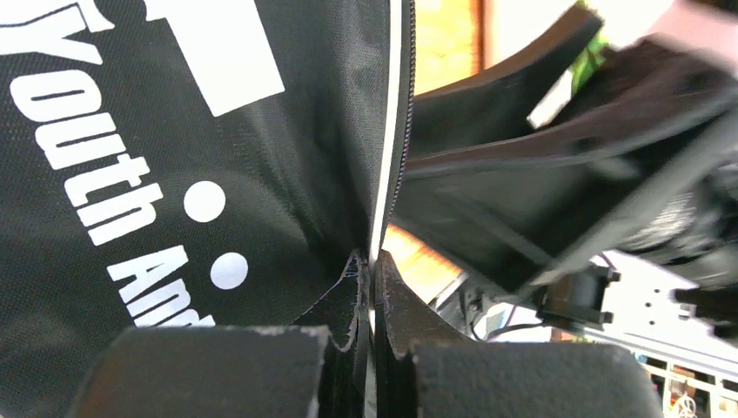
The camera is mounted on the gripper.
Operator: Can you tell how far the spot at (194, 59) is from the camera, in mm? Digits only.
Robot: 130
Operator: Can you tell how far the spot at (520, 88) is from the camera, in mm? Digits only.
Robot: 169
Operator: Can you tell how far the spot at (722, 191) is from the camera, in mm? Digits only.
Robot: 153
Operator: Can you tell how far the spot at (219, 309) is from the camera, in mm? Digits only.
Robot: 154
